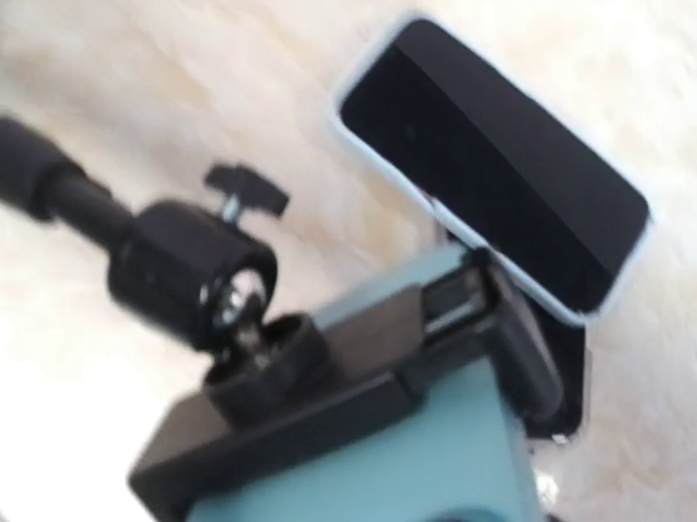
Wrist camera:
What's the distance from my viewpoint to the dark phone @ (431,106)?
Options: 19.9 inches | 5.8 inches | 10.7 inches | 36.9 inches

10.7 inches

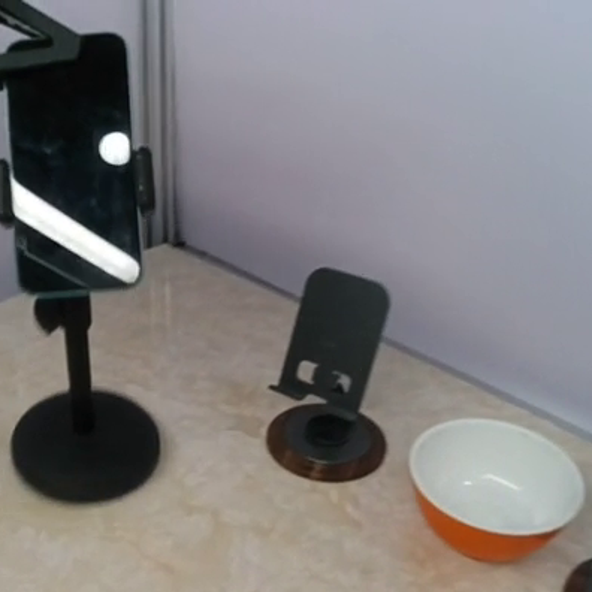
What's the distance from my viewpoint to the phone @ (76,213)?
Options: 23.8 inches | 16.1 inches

16.1 inches

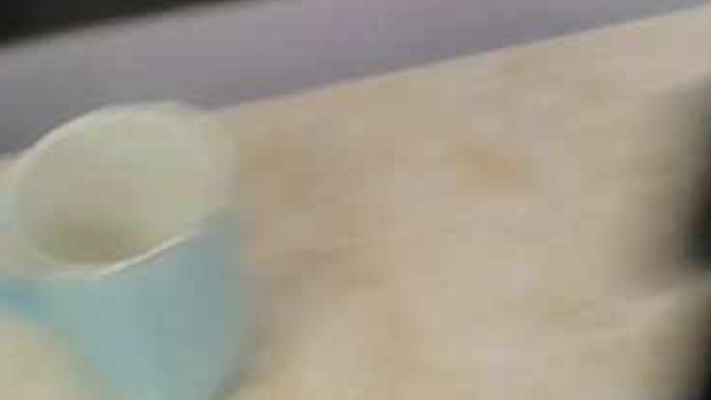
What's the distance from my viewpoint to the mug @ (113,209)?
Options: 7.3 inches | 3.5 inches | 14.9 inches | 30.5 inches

14.9 inches

